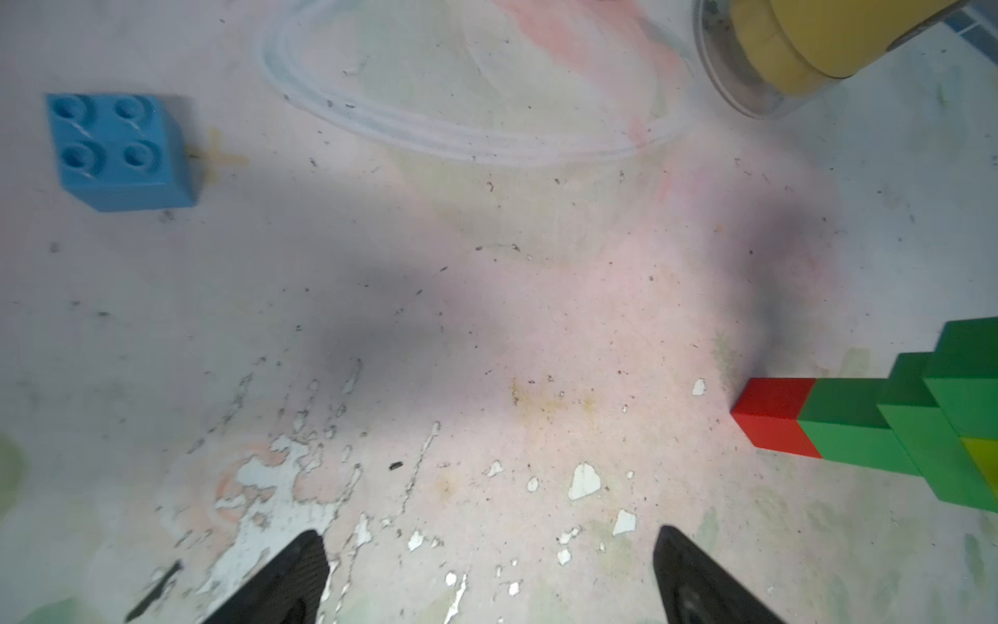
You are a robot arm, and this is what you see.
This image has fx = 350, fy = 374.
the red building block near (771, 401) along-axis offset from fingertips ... 11.4 cm
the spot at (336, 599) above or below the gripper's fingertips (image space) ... below
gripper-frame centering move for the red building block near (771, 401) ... right by 17.6 cm; down by 4.5 cm
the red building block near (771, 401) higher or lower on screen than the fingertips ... higher
